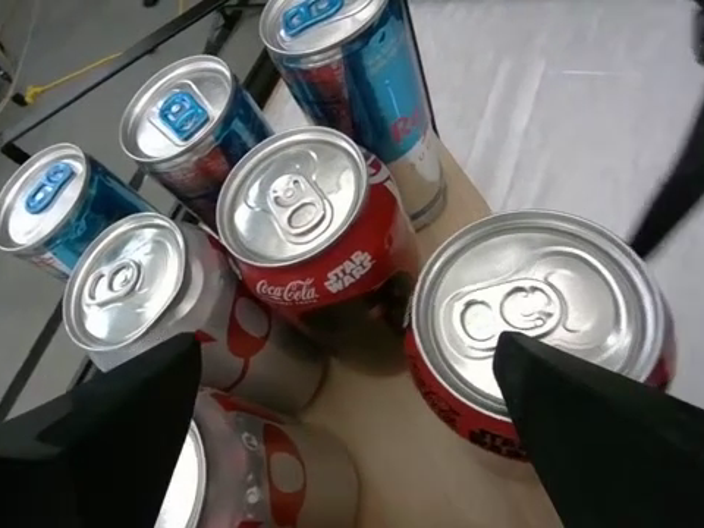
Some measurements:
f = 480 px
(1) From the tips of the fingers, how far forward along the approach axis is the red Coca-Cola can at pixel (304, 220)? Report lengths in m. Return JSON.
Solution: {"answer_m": 0.04}
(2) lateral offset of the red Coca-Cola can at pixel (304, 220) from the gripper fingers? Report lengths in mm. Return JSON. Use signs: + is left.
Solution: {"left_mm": 10}
